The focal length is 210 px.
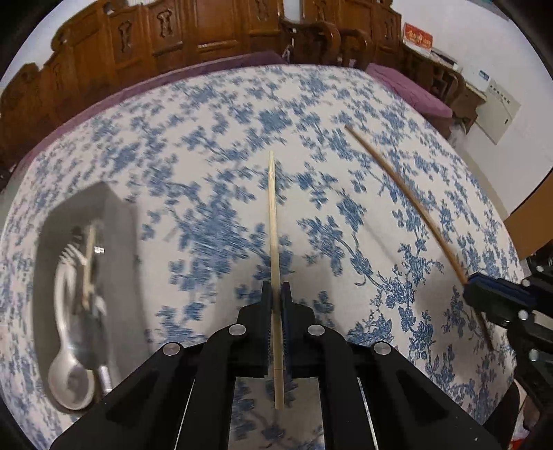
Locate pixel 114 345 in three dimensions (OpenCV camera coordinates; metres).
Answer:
(-0.113, 0.077, 0.101)

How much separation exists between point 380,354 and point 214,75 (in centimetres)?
55.4

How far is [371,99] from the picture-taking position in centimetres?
34.9

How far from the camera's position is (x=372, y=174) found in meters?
0.235

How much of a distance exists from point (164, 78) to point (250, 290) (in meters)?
1.028

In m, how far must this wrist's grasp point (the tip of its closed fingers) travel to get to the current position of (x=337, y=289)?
0.065

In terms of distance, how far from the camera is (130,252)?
165 mm

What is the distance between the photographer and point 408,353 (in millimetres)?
140

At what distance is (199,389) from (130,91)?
3.709 ft

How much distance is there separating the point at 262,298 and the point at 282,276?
0.225 feet

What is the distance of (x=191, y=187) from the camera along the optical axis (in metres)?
0.214

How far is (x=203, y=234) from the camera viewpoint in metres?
0.188

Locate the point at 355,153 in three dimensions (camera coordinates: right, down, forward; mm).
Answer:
(104, -107, 251)

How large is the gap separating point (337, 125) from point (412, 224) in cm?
18.2

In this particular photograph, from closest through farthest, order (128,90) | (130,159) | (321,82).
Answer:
(130,159) < (321,82) < (128,90)

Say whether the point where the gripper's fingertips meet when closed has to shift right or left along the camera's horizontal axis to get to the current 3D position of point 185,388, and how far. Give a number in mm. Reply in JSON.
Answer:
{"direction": "left", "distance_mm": 32}

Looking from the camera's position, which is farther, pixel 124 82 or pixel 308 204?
pixel 124 82

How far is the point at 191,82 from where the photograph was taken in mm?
365

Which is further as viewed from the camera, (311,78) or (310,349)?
(311,78)

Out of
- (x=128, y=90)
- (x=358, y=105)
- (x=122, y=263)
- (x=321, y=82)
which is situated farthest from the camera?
(x=128, y=90)

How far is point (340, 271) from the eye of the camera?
176 millimetres

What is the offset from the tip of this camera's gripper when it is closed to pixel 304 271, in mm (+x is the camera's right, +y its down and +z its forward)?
(24, -4, 45)

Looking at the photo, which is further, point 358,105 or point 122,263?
point 358,105

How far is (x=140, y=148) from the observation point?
25.0 cm

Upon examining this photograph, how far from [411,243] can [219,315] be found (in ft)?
0.650

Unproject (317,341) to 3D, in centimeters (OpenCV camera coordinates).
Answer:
(1.6, 4.0, 7.3)

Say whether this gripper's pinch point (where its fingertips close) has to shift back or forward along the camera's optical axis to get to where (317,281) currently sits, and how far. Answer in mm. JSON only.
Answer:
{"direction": "forward", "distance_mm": 41}
